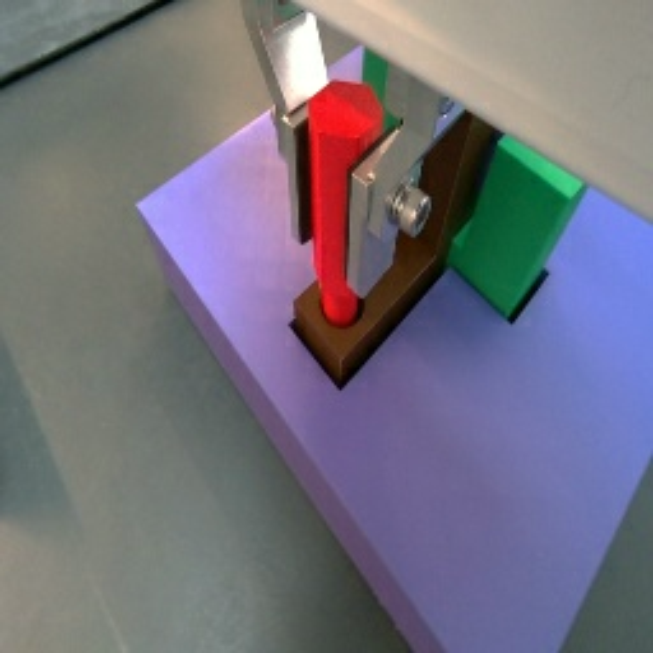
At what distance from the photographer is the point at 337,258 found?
5.95 inches

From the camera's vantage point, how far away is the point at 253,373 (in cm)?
16.9

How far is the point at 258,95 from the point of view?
0.334 metres

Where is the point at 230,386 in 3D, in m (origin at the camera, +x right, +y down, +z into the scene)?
(-0.050, 0.026, 0.225)

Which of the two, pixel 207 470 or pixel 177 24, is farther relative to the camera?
pixel 177 24

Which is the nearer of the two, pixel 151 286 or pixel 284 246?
pixel 284 246

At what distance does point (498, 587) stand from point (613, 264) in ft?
0.447

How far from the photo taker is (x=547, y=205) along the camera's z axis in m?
0.143

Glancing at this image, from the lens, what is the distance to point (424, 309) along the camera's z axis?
0.182m

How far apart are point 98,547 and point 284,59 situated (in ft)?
0.605

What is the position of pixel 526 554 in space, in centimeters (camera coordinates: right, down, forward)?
(7.3, 6.1, 14.0)

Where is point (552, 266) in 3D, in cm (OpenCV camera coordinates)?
(11.4, -2.2, 19.3)

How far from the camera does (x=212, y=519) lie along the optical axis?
0.643ft

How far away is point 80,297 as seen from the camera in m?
0.250

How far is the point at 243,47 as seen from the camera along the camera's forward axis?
0.363 m

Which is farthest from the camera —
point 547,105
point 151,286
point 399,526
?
point 151,286

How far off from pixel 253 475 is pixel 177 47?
0.312 meters

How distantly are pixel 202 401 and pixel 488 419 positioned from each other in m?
0.147

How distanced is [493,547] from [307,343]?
9.3cm

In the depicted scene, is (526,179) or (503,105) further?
(526,179)

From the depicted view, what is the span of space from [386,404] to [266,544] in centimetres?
8.1

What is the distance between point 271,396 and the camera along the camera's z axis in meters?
0.164

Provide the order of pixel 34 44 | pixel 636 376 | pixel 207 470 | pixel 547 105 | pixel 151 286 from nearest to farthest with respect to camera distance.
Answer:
pixel 547 105, pixel 636 376, pixel 207 470, pixel 151 286, pixel 34 44
